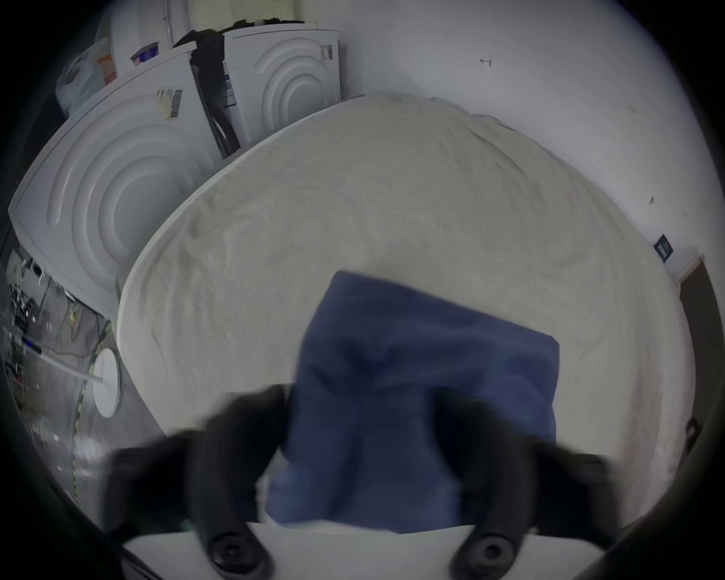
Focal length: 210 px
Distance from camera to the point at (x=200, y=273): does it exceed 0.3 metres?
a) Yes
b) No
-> b
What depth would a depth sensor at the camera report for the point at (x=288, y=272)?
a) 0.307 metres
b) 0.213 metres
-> b
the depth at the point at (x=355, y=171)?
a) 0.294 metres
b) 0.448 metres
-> a
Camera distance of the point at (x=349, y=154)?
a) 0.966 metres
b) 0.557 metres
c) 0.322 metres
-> c
